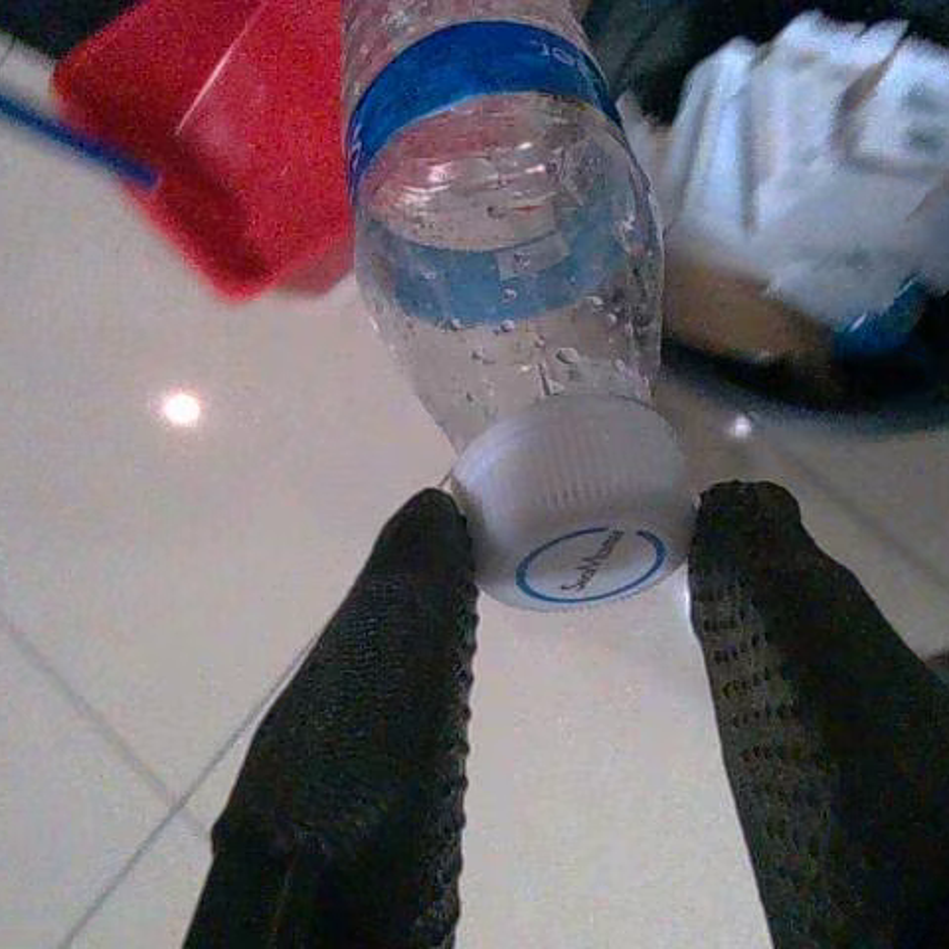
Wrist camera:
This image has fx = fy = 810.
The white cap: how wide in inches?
1.0 inches
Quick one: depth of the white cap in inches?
3.6 inches
